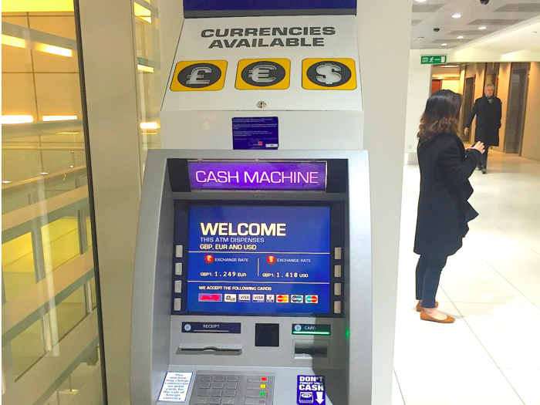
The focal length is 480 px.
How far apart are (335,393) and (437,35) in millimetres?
10380

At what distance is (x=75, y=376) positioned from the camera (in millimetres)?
1854

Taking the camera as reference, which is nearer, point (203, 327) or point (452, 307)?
point (203, 327)

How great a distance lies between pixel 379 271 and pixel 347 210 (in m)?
0.72

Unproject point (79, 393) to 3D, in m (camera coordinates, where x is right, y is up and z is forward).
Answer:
(-0.74, -0.74, 1.88)

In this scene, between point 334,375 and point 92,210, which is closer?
point 334,375

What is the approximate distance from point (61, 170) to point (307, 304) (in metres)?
1.01

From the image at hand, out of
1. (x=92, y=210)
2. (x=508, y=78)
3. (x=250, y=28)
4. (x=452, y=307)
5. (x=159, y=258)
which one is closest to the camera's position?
(x=159, y=258)

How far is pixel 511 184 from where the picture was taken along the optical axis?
29.2 ft

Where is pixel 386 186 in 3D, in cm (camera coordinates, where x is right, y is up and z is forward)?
(45, 6, 188)

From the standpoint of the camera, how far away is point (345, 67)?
143 centimetres

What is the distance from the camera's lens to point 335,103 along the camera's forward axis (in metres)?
1.37

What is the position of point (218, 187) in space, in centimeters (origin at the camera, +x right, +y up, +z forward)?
(-15, 4, 137)

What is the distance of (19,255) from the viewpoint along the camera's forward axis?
4.85ft

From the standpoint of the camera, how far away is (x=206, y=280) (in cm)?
140

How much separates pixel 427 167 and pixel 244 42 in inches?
81.4

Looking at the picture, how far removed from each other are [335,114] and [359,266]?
43 centimetres

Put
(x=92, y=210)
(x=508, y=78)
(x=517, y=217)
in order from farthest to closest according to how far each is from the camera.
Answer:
(x=508, y=78), (x=517, y=217), (x=92, y=210)

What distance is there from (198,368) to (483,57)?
45.1 ft

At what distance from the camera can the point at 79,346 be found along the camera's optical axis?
1.87 metres

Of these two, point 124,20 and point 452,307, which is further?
point 452,307

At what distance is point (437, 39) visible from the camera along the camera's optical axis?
10.9 m

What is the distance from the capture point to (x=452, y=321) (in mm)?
3596
